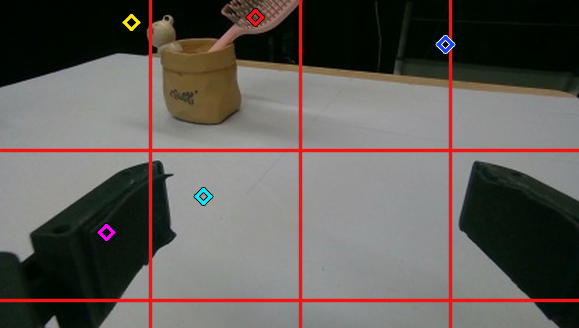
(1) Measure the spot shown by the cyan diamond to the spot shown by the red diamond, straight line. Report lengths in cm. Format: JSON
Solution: {"estimate_cm": 18.2}
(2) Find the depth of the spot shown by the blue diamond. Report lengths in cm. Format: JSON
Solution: {"estimate_cm": 147.8}
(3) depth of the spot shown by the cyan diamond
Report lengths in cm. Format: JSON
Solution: {"estimate_cm": 22.3}
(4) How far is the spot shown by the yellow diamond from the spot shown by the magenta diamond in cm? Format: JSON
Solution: {"estimate_cm": 159.6}
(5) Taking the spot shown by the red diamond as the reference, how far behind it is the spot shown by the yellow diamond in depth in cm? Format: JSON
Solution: {"estimate_cm": 105.7}
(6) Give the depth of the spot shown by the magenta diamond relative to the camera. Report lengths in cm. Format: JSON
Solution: {"estimate_cm": 6.2}
